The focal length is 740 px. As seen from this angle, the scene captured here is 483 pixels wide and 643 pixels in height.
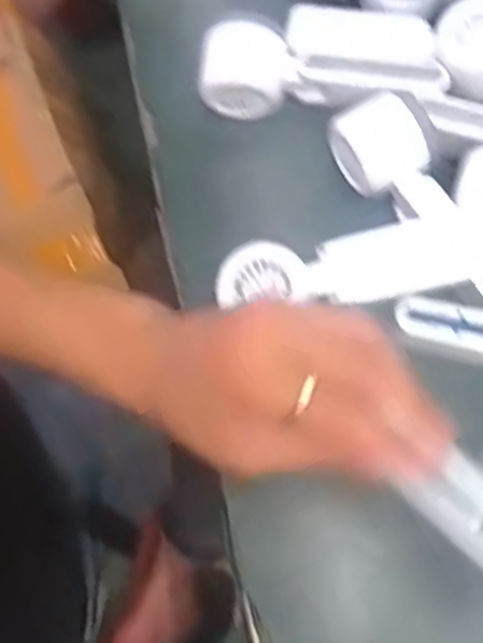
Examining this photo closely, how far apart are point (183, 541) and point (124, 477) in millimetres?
322

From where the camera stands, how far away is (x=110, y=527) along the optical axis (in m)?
0.648

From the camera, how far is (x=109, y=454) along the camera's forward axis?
2.018 feet

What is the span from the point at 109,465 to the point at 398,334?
0.911 feet

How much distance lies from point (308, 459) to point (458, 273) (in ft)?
0.551

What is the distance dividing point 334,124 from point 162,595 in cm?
66.9

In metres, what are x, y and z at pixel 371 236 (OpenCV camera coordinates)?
(0.080, -0.054, 0.456)

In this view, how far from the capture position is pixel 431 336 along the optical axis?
462mm

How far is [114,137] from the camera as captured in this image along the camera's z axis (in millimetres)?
1260

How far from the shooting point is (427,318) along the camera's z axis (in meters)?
0.458

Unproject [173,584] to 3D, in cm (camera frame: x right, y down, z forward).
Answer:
(-8.4, 31.8, 94.7)

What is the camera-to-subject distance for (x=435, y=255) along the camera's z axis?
44.5 cm

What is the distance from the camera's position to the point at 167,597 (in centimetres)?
95.3

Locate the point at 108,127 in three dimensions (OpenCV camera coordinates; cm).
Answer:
(-23.0, -33.6, 124.7)

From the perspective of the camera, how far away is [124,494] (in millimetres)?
639

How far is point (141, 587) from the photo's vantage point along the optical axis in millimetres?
927

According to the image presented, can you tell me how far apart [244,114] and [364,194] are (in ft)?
0.347
